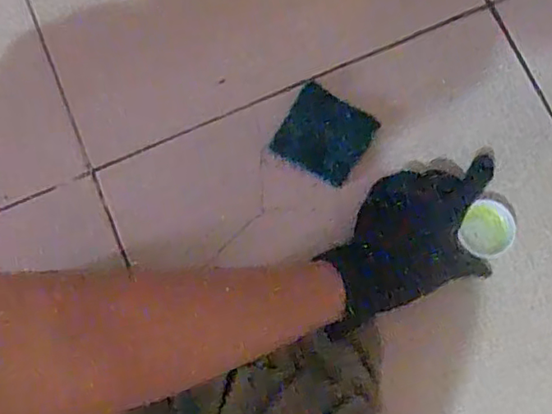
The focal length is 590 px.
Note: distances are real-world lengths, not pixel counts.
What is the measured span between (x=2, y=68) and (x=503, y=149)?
0.476m

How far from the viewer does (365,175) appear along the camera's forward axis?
0.511 metres

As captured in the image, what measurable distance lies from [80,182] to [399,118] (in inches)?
11.56

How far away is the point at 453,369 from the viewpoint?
47.8 cm

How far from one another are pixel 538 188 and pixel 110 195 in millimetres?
384

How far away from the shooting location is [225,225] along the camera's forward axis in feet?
1.750

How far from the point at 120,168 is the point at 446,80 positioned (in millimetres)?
311

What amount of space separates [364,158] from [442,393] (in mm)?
209

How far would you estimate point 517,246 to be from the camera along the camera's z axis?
483mm

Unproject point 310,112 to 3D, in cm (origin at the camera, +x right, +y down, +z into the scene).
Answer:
(3.1, -8.6, 53.4)

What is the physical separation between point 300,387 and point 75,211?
25.6 cm

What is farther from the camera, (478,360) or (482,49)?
(482,49)

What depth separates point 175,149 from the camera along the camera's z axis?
1.793 feet

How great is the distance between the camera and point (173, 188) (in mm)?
546

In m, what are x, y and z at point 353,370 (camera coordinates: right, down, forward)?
(0.061, 0.128, 0.458)

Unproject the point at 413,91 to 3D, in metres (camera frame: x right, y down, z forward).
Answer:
(0.127, -0.107, 0.529)

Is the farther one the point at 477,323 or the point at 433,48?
the point at 433,48

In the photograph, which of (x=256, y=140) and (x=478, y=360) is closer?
(x=478, y=360)

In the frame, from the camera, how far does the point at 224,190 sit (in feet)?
1.773

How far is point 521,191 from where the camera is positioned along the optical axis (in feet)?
1.640

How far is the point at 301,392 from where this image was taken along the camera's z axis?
46.1 cm
